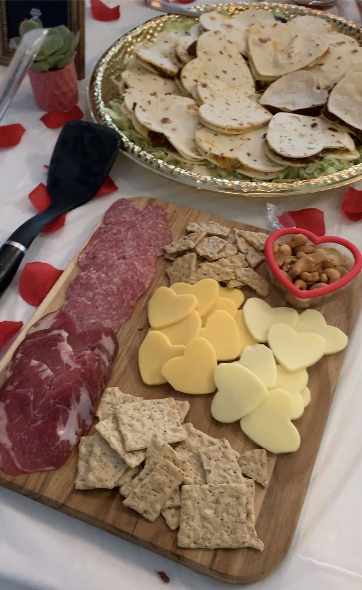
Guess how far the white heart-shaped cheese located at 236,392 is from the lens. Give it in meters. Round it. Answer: 0.55m
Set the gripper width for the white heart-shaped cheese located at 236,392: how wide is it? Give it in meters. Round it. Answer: 0.04m
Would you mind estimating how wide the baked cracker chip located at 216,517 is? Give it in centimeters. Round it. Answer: 5cm
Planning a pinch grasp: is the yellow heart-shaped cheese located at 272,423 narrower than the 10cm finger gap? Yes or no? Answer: Yes
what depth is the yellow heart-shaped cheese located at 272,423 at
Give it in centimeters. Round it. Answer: 54cm
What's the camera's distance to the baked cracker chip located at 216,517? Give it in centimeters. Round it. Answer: 50cm
